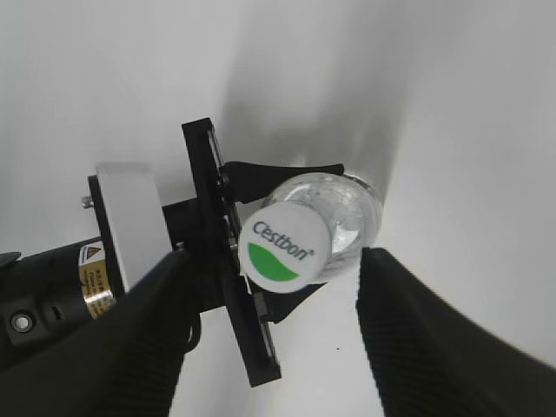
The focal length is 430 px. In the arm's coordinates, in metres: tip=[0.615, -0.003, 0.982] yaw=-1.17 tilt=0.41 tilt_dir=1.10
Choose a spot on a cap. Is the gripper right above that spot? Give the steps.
Cap: pixel (284, 244)
Going straight down, the gripper lands at: (299, 252)
Error right in the image ≈ -0.006 m
Error up in the image ≈ 0.002 m
Image right, in the arm's axes = (cos(yaw), sin(yaw)) = (cos(-1.17), sin(-1.17)) = (0.390, -0.921)
Image up, in the arm's axes = (-sin(yaw), cos(yaw)) = (0.921, 0.390)
Move = error right · image right + error up · image up = -0.006 · (0.390, -0.921) + 0.002 · (0.921, 0.390) = (0.000, 0.006) m
New position = tip + move = (0.615, -0.003) + (0.000, 0.006) = (0.615, 0.003) m
Distance to move = √(0.000² + 0.006²) = 0.006 m
Lined up (within 0.02 m)? 0.006 < 0.02, so yes
